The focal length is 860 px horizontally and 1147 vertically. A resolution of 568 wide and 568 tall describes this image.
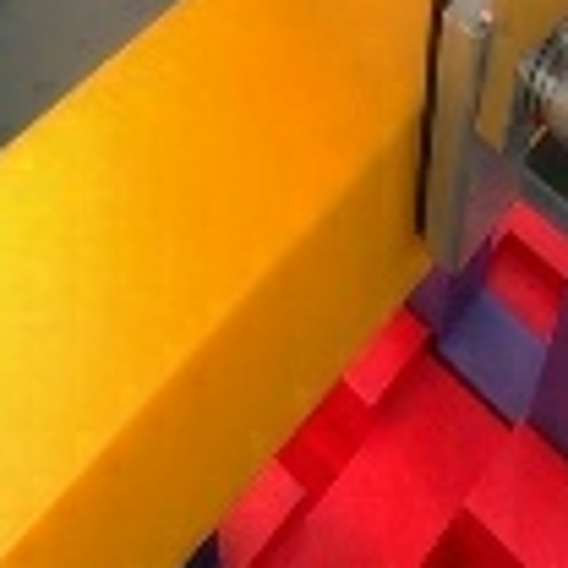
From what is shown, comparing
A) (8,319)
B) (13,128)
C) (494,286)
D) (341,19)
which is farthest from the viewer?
(13,128)

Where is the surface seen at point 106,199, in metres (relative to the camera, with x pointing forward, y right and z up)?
(0.113, -0.023, 0.008)

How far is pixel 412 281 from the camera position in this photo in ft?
0.47

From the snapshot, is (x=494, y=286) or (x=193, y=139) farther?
(x=494, y=286)

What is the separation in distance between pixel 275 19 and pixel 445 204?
33 millimetres

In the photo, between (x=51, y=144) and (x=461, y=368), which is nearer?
(x=51, y=144)

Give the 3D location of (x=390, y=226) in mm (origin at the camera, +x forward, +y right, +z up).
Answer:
(128, 16, 6)

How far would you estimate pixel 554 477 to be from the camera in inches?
11.30

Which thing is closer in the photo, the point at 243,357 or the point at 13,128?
the point at 243,357

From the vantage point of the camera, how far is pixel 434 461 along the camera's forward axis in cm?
30.2

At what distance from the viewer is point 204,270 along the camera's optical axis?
10.7cm

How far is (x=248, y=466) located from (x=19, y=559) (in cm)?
4.2

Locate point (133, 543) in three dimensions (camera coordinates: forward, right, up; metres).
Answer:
(0.112, -0.019, -0.025)

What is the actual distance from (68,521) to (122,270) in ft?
0.08

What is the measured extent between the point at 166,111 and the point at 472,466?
21.0 cm

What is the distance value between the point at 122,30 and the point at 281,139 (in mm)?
377

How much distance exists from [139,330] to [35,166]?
0.03m

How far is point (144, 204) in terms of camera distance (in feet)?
0.37

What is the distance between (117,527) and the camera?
4.17 inches

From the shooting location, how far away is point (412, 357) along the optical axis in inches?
12.26

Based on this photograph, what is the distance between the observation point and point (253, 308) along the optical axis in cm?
10.8

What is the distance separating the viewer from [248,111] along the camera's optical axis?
0.394 feet

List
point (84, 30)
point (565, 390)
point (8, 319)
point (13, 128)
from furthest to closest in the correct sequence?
point (84, 30) → point (13, 128) → point (565, 390) → point (8, 319)
